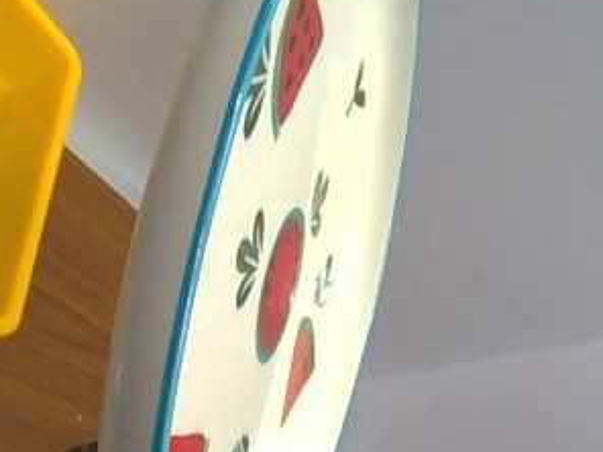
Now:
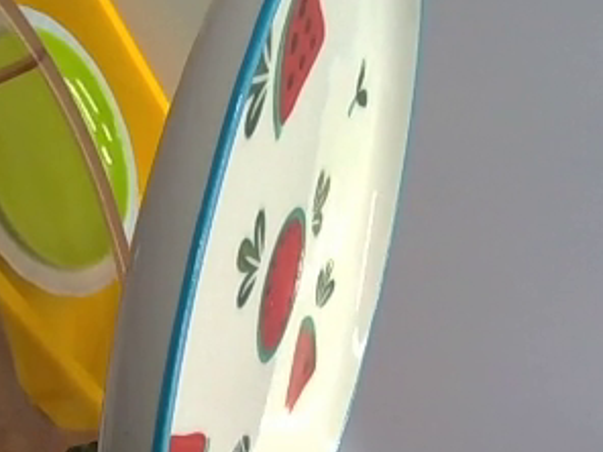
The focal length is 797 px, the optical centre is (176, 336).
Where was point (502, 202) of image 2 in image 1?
hidden
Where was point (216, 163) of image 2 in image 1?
moved
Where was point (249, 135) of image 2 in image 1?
moved
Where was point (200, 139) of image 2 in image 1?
moved
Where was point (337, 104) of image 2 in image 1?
moved
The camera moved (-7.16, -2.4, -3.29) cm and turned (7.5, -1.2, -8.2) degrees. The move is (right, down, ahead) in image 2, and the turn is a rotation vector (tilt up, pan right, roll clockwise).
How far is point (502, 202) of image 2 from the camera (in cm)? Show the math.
Match in image 1: hidden, so can't triangulate
Depth by eye ≈ 62.3 cm
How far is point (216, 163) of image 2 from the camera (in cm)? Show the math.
Match in image 1: it moved, so can't triangulate
Depth by eye ≈ 10.2 cm
